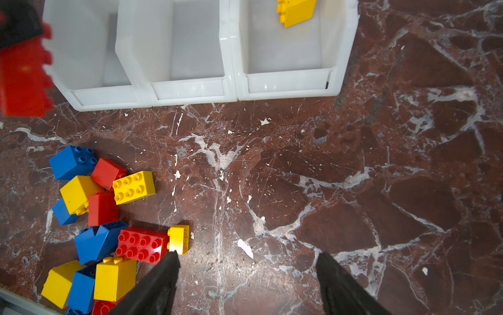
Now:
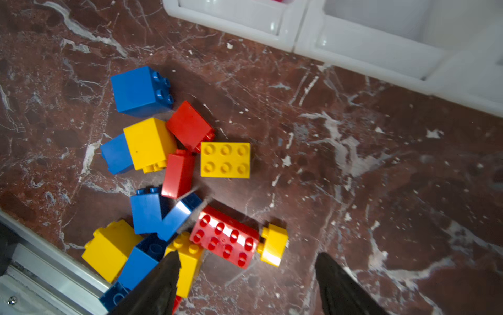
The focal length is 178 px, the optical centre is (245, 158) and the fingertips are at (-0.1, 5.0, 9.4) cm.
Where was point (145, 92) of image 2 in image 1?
[69, 161]
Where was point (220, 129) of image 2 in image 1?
[130, 168]
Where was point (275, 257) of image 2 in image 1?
[178, 248]
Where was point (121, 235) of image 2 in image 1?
[69, 268]
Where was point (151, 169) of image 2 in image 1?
[83, 211]
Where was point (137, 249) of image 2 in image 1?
[79, 274]
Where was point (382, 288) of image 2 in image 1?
[271, 247]
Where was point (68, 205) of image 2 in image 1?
[38, 262]
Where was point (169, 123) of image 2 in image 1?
[92, 176]
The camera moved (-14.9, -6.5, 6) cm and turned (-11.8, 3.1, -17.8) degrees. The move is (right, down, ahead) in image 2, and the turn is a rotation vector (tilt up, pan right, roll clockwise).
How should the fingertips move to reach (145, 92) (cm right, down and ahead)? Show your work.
Match in image 1: (69, 161)
Lens distortion: small
Corrected for the turn = (69, 161) rotated by (11.8, -3.1, 17.8) degrees = (53, 61)
Parallax in x = 53 − 145 = -92 px
Pixels from centre = 53 − 245 = -192 px
Depth = (focal length × move right − pixels from centre × move ahead) ÷ parallax = (178 × (-14.9) − (-192) × 6) ÷ (-92) = (-2652.2 − (-1152)) ÷ (-92) = -1500.2 ÷ (-92) = 16.3 cm
Right of the camera ≈ -9.2 cm
Down from the camera ≈ -5.6 cm
Offset = (right, down, depth) − fingertips = (-9.2, -5.6, 16.3) − (-0.1, 5.0, 9.4) = (-9.1, -10.6, 6.9) cm
Is that point where the fingertips would close? no
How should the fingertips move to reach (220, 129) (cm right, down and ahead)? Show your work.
Match in image 1: (130, 168)
Lens distortion: small
Corrected for the turn = (130, 168) rotated by (11.8, -3.1, 17.8) degrees = (121, 91)
Parallax in x = 121 − 220 = -99 px
Pixels from centre = 121 − 245 = -124 px
Depth = (focal length × move right − pixels from centre × move ahead) ÷ parallax = (178 × (-14.9) − (-124) × 6) ÷ (-99) = (-2652.2 − (-744)) ÷ (-99) = -1908.2 ÷ (-99) = 19.3 cm
Right of the camera ≈ -2.7 cm
Down from the camera ≈ -2.9 cm
Offset = (right, down, depth) − fingertips = (-2.7, -2.9, 19.3) − (-0.1, 5.0, 9.4) = (-2.6, -7.9, 9.9) cm
Is that point where the fingertips would close? no
